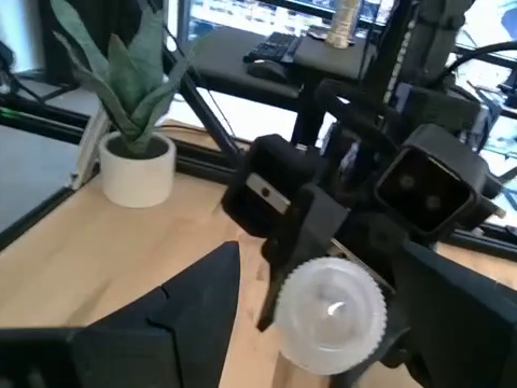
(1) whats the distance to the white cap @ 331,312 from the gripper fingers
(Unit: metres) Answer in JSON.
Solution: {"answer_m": 0.018}
